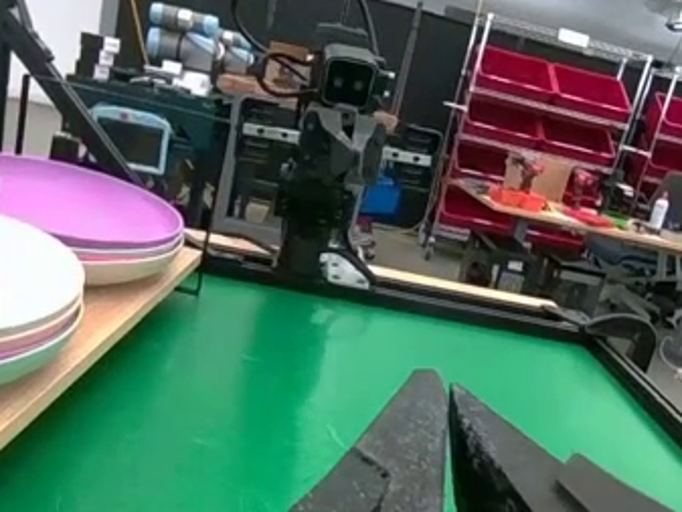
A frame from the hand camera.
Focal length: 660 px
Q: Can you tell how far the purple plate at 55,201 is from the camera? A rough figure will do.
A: 57 centimeters.
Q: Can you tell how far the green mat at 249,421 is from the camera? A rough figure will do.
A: 45 centimeters.
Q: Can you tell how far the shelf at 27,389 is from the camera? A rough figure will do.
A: 35 centimeters.
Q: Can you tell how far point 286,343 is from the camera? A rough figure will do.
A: 60 centimeters.
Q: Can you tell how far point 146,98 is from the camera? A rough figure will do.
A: 260 centimeters.
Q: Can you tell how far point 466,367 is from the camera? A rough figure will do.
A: 63 centimeters.
